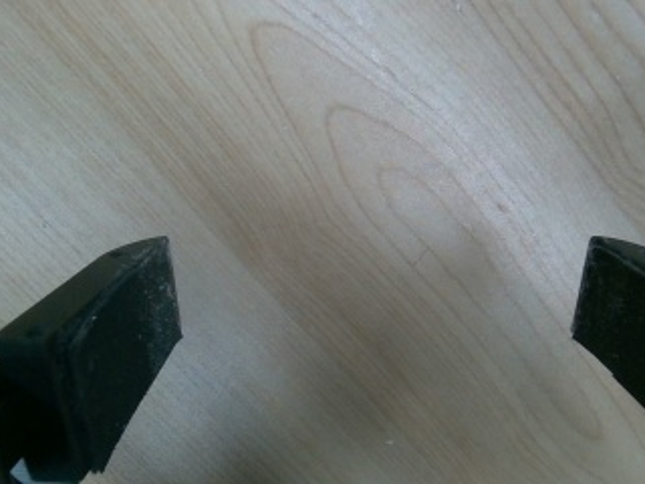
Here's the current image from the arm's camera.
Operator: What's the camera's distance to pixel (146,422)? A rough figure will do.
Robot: 13 centimeters.
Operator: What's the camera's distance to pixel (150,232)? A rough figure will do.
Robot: 12 centimeters.
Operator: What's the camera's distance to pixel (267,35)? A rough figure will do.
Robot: 12 centimeters.
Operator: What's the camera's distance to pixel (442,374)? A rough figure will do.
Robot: 12 centimeters.
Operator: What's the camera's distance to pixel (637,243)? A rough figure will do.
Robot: 12 centimeters.
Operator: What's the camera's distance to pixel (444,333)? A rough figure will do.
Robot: 12 centimeters.
